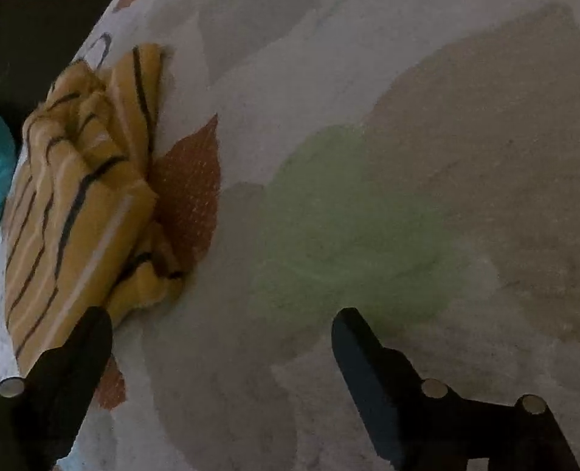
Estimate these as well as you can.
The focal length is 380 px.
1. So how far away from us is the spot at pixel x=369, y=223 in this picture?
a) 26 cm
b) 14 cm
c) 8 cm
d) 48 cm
b
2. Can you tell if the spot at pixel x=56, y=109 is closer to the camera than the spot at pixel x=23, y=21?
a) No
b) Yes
b
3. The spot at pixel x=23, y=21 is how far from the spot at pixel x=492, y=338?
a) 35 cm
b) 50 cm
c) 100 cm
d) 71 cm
d
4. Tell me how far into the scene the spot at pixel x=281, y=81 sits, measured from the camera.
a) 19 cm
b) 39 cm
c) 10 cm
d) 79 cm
a
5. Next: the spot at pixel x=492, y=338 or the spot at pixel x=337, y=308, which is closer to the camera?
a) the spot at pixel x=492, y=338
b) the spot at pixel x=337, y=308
a
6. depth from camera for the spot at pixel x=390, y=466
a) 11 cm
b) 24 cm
a
